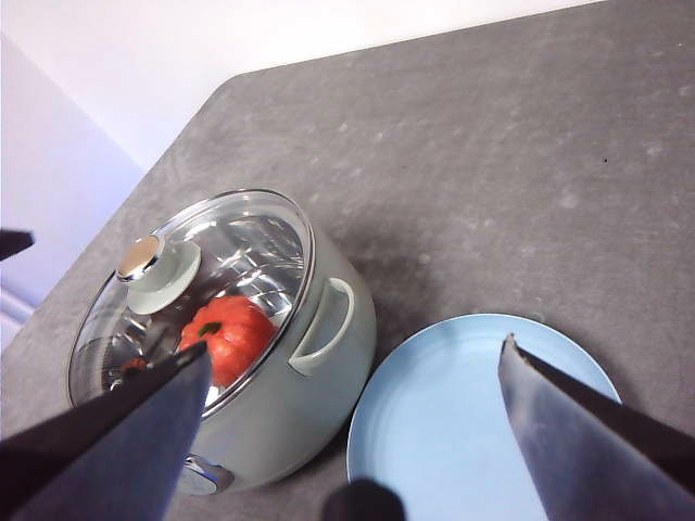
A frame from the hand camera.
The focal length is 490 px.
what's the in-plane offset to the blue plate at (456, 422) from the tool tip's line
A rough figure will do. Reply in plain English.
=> The sideways and vertical offset from the gripper's axis to the blue plate at (456, 422) is 8 centimetres to the right and 19 centimetres down.
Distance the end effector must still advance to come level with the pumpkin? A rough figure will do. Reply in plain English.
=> The fingertips would come level with the pumpkin after a forward move of 24 centimetres.
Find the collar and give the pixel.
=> No collar in view, so I can't say.
